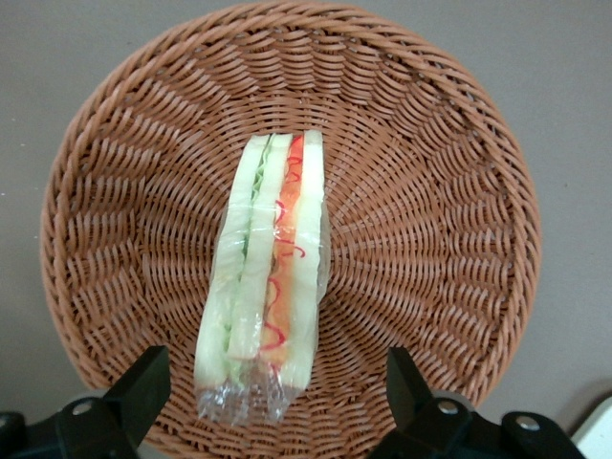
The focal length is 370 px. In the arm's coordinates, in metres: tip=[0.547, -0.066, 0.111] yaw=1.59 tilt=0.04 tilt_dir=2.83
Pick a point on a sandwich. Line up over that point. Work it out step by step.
Sandwich: pixel (273, 276)
Going straight down, the gripper lands at: (281, 353)
Gap right in the image ≈ -0.003 m
Gap up in the image ≈ 0.032 m
Image right, in the arm's axes = (cos(yaw), sin(yaw)) = (cos(1.59), sin(1.59)) = (-0.019, 1.000)
Image up, in the arm's axes = (-sin(yaw), cos(yaw)) = (-1.000, -0.019)
Move = gap right × image right + gap up × image up = -0.003 × (-0.019, 1.000) + 0.032 × (-1.000, -0.019) = (-0.032, -0.004) m
New position = tip + move = (0.547, -0.066) + (-0.032, -0.004) = (0.515, -0.070) m
Distance to move = √((-0.032)² + (-0.004)²) = 0.032 m
Lined up before the move (within 0.02 m)? 0.032 ≥ 0.02, so no
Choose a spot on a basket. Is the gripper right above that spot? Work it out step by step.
Basket: pixel (429, 192)
Going straight down, the gripper lands at: (281, 353)
Gap right in the image ≈ 0.096 m
Gap up in the image ≈ 0.067 m
Image right, in the arm's axes = (cos(yaw), sin(yaw)) = (cos(1.59), sin(1.59)) = (-0.019, 1.000)
Image up, in the arm's axes = (-sin(yaw), cos(yaw)) = (-1.000, -0.019)
Move = gap right × image right + gap up × image up = 0.096 × (-0.019, 1.000) + 0.067 × (-1.000, -0.019) = (-0.069, 0.095) m
New position = tip + move = (0.547, -0.066) + (-0.069, 0.095) = (0.478, 0.029) m
Distance to move = √((-0.069)² + 0.095²) = 0.117 m
Lined up (within 0.02 m)? 0.117 ≥ 0.02, so no
